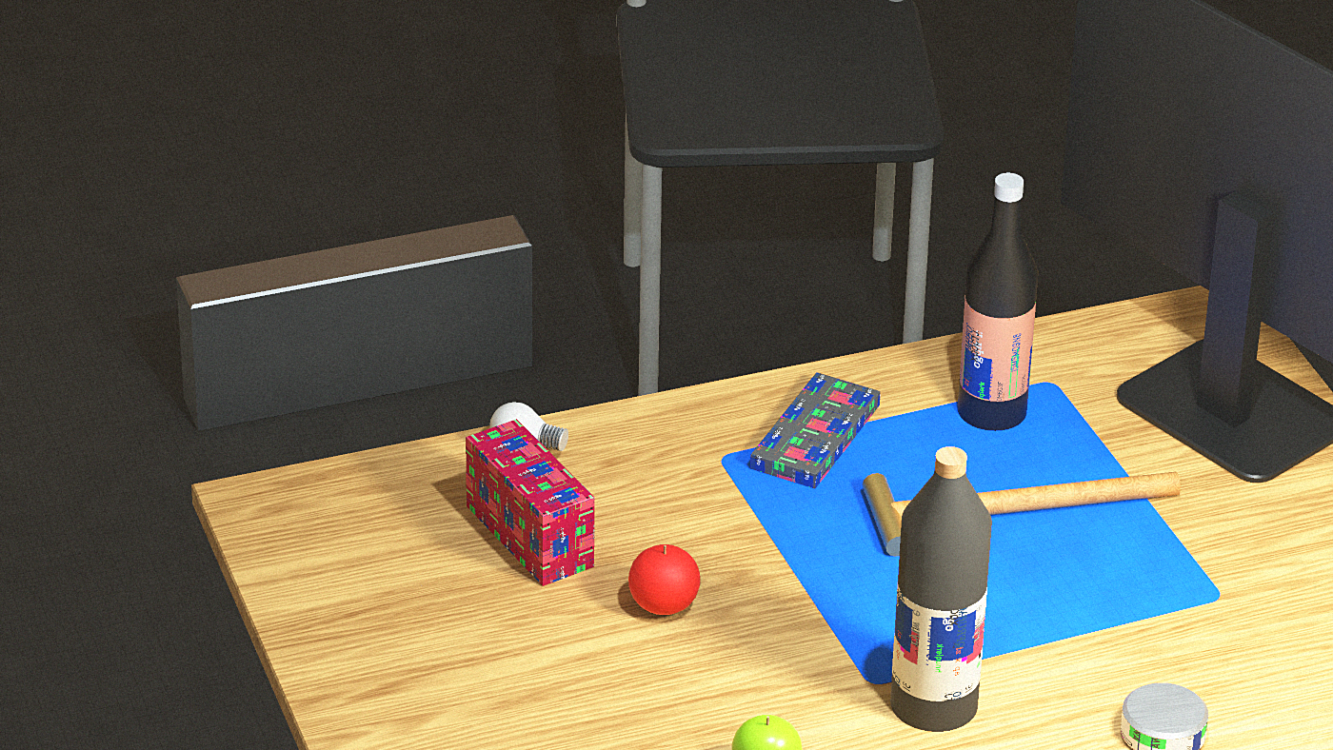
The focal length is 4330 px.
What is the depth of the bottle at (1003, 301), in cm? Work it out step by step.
Real size ≈ 7.5 cm
Endpoints: (964, 299), (1035, 304)
Size in the image = √((1035 - 964)² + (304 - 299)²) = 71 px
Depth = focal length · real size / size in the image = 4330 · 7.5 / 71 = 457.4 cm
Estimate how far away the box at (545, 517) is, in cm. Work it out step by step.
Real size ≈ 18.9 cm
Endpoints: (468, 436), (592, 566)
Size in the image = √((592 - 468)² + (566 - 436)²) = 180 px
Depth = focal length · real size / size in the image = 4330 · 18.9 / 180 = 454.6 cm
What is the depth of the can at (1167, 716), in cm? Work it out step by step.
Real size ≈ 8.5 cm
Endpoints: (1122, 716), (1207, 716)
Size in the image = 1207 - 1122 = 85 px
Depth = focal length · real size / size in the image = 4330 · 8.5 / 85 = 433.0 cm
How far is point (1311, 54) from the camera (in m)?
7.09
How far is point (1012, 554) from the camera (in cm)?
453.2
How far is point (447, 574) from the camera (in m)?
4.49
